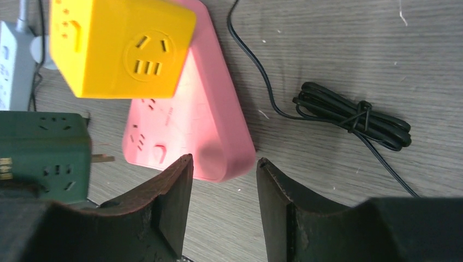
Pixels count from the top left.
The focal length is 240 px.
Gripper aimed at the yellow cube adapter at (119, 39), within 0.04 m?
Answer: nope
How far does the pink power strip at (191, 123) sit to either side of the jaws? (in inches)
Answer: From here, 0.8 in to the left.
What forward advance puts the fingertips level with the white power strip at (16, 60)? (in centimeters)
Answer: Approx. 19.7 cm.
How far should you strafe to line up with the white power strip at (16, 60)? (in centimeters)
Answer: Looks like 28.2 cm to the left.
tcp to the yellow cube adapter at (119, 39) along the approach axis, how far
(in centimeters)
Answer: It's 2.9 cm.
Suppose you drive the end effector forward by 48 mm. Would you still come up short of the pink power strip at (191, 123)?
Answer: nope
